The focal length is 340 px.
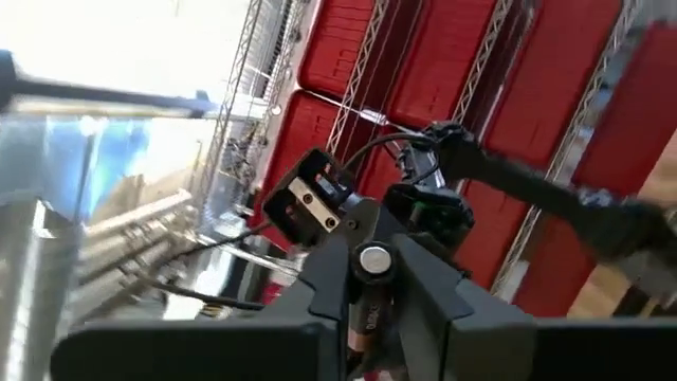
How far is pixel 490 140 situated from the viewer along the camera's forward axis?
1126 mm

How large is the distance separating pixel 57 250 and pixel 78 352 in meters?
2.329

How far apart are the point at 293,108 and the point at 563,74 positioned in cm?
84.6

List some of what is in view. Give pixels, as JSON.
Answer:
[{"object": "battery", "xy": [367, 278]}]

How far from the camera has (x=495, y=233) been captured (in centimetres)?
111.7

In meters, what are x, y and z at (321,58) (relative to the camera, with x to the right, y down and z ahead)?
(-0.062, -0.417, 1.058)

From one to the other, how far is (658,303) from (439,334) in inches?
25.41

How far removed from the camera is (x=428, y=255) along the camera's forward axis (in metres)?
0.088

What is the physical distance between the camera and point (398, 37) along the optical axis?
1079 mm

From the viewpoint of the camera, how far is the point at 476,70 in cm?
105.3

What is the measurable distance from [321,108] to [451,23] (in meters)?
0.488

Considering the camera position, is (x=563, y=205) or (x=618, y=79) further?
(x=618, y=79)

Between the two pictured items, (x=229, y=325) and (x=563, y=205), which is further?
(x=563, y=205)

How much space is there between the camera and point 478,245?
3.741ft

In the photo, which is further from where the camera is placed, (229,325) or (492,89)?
(492,89)

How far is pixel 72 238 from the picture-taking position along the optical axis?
1833 mm

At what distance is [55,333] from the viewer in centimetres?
183.8

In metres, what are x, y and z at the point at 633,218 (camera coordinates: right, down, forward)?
(0.414, 0.035, 0.480)
